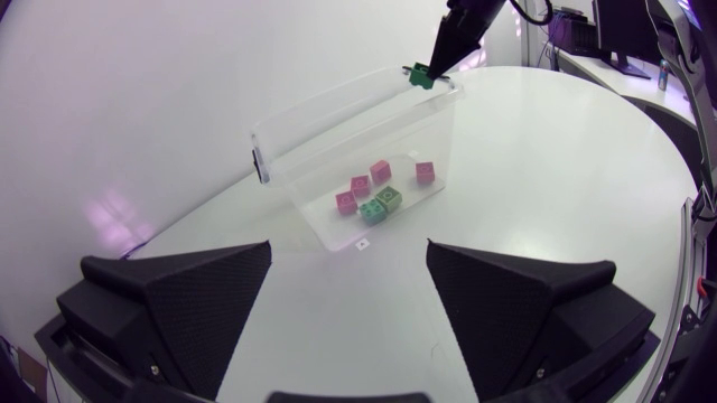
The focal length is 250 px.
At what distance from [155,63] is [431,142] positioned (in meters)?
0.567

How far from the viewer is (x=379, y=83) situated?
16.99 inches

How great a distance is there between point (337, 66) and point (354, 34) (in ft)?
0.346

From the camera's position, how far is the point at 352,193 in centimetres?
32.0

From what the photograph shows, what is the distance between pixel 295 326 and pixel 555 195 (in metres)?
0.453

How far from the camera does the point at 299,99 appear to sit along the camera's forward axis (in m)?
0.618

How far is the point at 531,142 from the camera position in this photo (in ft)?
1.417

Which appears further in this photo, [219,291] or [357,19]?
[357,19]

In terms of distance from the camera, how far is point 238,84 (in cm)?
51.7

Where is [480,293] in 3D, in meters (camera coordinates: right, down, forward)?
(0.040, 0.034, 0.064)

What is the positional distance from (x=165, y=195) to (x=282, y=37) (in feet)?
1.598

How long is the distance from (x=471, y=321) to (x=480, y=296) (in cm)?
1.1

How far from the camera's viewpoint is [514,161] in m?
0.408

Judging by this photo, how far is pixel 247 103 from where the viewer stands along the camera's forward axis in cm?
55.1

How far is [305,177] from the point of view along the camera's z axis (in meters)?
0.273

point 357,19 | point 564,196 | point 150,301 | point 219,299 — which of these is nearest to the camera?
point 150,301

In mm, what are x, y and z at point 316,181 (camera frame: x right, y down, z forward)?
(-35, -1, 283)

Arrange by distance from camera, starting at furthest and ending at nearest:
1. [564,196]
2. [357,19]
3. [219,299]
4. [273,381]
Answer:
[357,19] > [564,196] > [273,381] > [219,299]

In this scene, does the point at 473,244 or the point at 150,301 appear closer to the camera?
the point at 150,301

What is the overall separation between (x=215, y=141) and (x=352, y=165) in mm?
421

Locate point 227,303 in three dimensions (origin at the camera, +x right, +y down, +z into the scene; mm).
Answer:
(-38, 39, 68)

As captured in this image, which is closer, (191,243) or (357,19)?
(191,243)

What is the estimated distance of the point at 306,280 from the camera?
0.348 m
